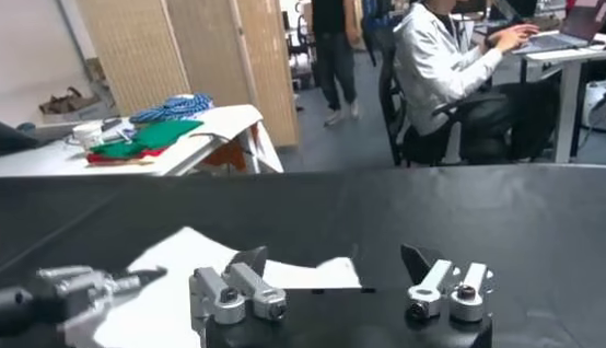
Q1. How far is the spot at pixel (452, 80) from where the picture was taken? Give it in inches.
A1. From where the picture was taken, the spot at pixel (452, 80) is about 57.0 in away.

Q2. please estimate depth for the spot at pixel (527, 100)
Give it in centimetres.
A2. From the lens, the spot at pixel (527, 100) is about 152.5 cm away.

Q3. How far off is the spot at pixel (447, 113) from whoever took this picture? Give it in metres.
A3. From the viewpoint of this photo, the spot at pixel (447, 113) is 1.516 m away.

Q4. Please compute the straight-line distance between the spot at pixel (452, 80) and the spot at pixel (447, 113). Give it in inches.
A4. The spot at pixel (452, 80) and the spot at pixel (447, 113) are 5.6 in apart.

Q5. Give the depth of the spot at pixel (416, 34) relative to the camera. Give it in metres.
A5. The z-distance from the camera to the spot at pixel (416, 34) is 1.442 m.

